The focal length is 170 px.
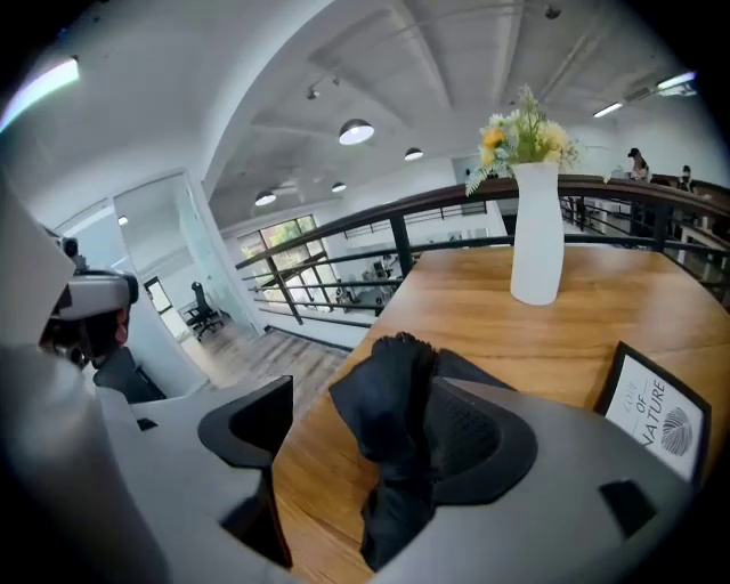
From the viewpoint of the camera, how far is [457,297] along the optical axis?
13.84 inches

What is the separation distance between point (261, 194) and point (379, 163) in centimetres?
397.4

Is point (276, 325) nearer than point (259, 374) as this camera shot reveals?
No

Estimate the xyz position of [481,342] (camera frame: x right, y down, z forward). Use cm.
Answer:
(18.7, 8.1, 23.8)

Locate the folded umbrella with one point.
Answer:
[394, 429]

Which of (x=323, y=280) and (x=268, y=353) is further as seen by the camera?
(x=323, y=280)

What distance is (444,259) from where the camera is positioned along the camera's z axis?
543mm

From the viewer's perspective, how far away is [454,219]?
17.724 feet

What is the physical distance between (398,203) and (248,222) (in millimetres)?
4871

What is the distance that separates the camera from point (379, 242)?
7.04m

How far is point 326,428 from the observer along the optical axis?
0.19 m

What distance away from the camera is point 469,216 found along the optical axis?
17.048ft

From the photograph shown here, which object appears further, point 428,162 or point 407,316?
point 428,162

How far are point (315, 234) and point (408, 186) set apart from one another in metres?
5.86

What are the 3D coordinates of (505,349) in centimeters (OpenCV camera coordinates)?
(21.2, 8.7, 20.9)

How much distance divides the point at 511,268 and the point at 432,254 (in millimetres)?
281

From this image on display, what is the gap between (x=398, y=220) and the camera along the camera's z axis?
76.3 cm

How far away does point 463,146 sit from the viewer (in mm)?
3987
